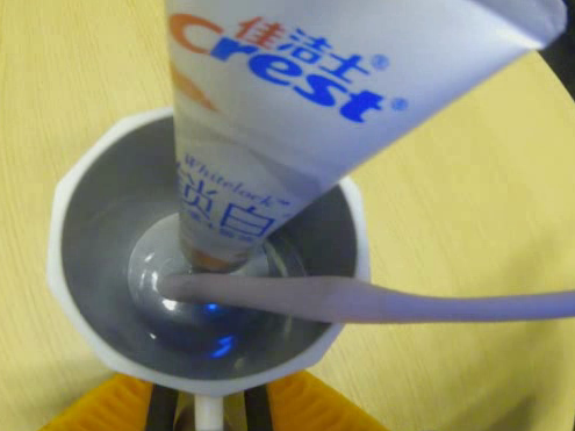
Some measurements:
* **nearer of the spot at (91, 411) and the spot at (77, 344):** The spot at (91, 411).
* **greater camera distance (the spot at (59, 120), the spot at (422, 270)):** The spot at (422, 270).
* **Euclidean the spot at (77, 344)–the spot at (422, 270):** 204 millimeters.
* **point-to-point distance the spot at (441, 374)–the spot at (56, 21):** 364 millimeters.
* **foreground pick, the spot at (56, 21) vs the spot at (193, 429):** The spot at (193, 429).
